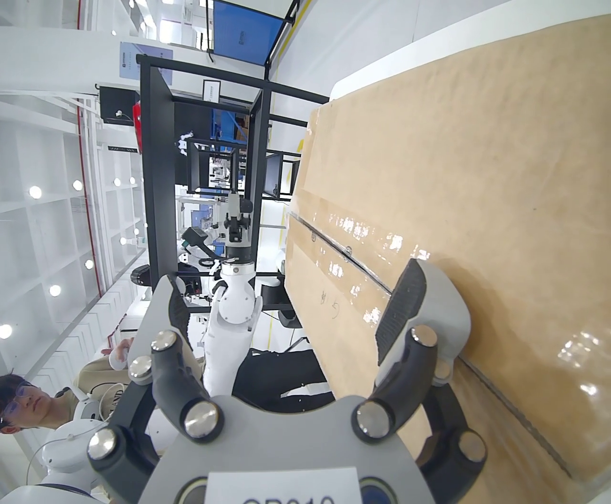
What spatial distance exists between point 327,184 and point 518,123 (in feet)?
0.501

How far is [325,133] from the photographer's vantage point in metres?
0.231

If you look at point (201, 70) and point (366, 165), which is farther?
point (201, 70)

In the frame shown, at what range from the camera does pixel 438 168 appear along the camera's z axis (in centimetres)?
11.4

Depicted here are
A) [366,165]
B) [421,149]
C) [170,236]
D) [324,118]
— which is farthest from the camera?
[170,236]

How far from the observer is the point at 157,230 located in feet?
2.308

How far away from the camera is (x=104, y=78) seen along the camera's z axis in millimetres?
2156

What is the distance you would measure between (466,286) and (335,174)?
0.141 meters

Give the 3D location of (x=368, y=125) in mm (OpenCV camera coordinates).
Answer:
(46, -86, 161)

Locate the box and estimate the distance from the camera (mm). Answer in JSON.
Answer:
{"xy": [453, 167], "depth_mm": 108}

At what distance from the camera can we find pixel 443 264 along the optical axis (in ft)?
0.374

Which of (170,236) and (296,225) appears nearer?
(296,225)

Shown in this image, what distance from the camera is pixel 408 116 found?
0.426 ft

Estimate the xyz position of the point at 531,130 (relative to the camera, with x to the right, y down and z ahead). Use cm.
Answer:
(8.3, -4.3, 7.8)

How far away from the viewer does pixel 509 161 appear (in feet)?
0.283

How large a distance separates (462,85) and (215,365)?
606mm

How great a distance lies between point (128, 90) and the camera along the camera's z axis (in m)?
2.215

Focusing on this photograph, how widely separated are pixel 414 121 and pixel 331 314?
0.166 meters
